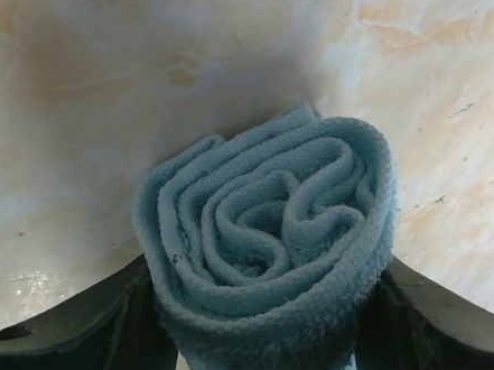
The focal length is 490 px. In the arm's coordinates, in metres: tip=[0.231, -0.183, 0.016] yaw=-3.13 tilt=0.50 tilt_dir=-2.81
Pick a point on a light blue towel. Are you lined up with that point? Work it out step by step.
Light blue towel: pixel (263, 211)
Where the gripper would land: (263, 240)
Gap right in the image ≈ -0.007 m
Gap up in the image ≈ 0.027 m
Image right, in the arm's axes = (cos(yaw), sin(yaw)) = (cos(-3.13), sin(-3.13)) = (-1.000, -0.012)
Image up, in the arm's axes = (-sin(yaw), cos(yaw)) = (0.012, -1.000)
Move = gap right × image right + gap up × image up = -0.007 × (-1.000, -0.012) + 0.027 × (0.012, -1.000) = (0.007, -0.027) m
Target = tip + move = (0.231, -0.183) + (0.007, -0.027) = (0.238, -0.210) m
Distance to move = √(0.007² + (-0.027)²) = 0.028 m
Lined up (within 0.02 m)? 0.028 ≥ 0.02, so no
